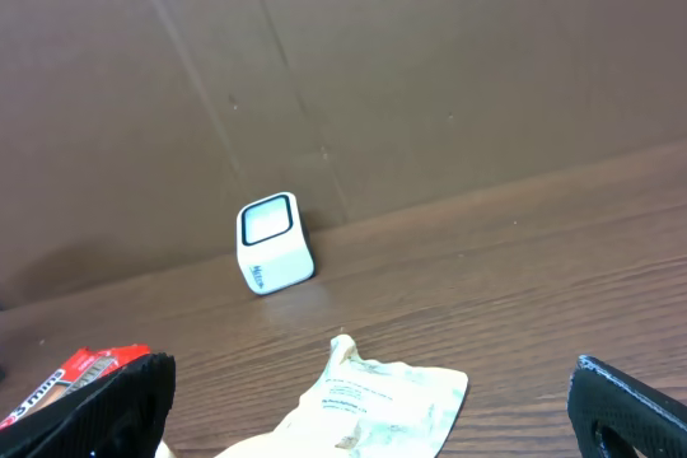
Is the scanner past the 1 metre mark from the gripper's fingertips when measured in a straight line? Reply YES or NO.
NO
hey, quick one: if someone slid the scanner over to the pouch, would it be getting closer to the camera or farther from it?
Closer
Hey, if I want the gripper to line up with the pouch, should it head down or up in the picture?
Down
